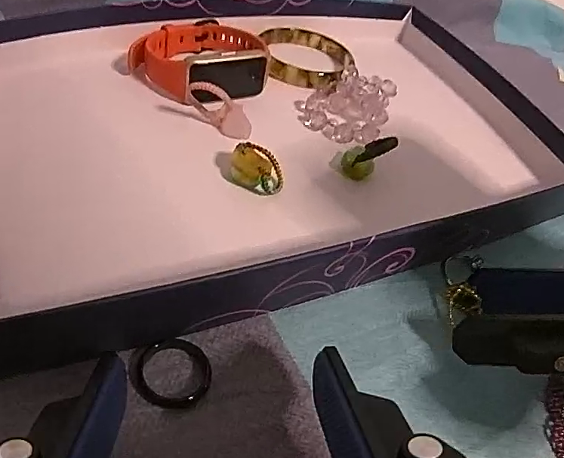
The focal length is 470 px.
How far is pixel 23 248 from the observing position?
5.66 inches

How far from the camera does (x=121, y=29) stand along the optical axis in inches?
9.12

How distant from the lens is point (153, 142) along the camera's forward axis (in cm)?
19.3

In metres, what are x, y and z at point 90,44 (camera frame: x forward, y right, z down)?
(0.227, -0.103, -0.104)

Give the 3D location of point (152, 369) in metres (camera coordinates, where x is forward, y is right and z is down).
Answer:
(0.130, -0.038, 0.042)

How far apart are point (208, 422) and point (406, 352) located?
7.2cm

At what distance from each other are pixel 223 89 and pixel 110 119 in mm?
57

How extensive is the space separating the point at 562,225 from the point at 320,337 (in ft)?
0.554

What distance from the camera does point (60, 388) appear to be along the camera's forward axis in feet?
0.387

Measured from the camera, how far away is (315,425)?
0.129 meters

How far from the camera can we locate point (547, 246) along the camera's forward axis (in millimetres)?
211

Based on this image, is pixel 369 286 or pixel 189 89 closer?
pixel 369 286

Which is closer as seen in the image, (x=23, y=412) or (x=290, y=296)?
(x=23, y=412)

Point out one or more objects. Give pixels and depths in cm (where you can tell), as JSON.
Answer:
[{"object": "black ring", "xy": [175, 375]}, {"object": "orange watch", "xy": [200, 56], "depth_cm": 20.2}, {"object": "dark blue tray", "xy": [185, 301], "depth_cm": 12.2}, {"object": "bangle", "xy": [309, 56]}, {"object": "clear bead bracelet", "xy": [347, 105]}]

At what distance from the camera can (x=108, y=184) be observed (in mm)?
172

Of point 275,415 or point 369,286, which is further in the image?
point 369,286

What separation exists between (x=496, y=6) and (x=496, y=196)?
35.2 cm

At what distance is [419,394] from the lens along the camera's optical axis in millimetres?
144
